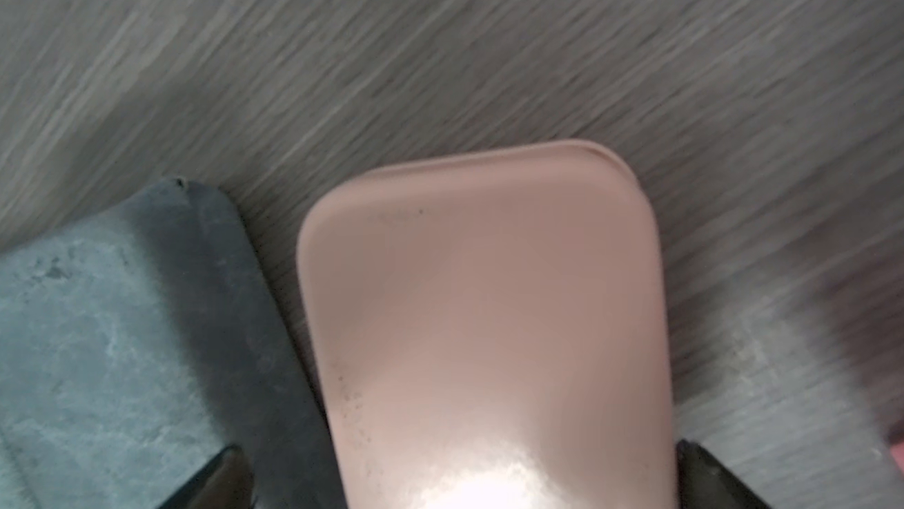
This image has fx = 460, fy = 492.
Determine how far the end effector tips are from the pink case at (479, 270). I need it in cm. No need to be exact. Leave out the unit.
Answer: 4
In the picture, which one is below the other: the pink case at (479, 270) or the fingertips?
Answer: the fingertips
